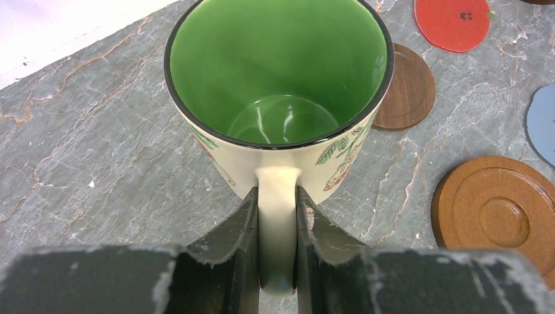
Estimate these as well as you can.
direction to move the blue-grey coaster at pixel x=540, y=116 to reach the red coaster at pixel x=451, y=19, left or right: left
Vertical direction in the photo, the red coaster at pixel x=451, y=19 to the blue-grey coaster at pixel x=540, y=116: down.
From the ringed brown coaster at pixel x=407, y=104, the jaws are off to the left as seen in the photo.
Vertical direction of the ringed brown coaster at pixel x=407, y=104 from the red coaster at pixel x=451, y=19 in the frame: down
